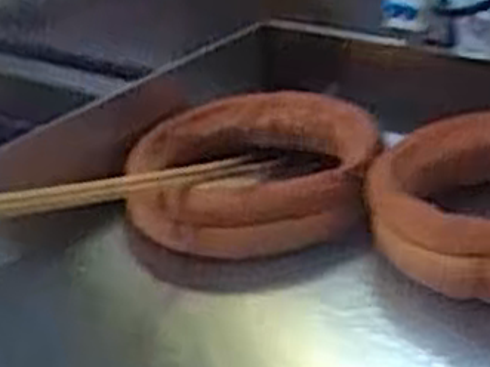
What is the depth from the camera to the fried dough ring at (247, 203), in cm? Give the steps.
Opposite edges: (123, 168), (383, 144)
Actual size across the line of sight ~ 23.6 cm
Apparent size = sqrt((383 - 123)**2 + (168 - 144)**2) = 261 px
Focal length ~ 1080 px
Distance from the camera = focal length * actual size / apparent size = 1080 * 23.6 / 261 = 97.7 cm
